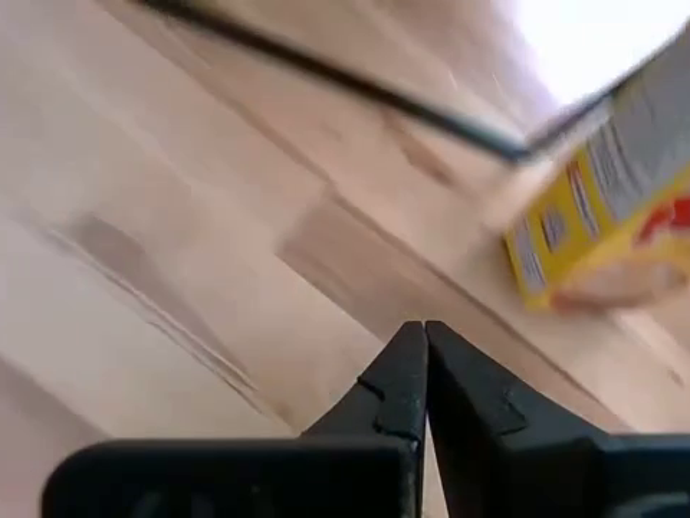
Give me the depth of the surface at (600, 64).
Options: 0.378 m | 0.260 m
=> 0.260 m
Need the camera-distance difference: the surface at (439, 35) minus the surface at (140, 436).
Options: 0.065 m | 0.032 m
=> 0.065 m
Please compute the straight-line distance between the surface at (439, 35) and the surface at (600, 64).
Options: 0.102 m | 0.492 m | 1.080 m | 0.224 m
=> 0.102 m
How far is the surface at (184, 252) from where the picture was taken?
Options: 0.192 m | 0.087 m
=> 0.192 m
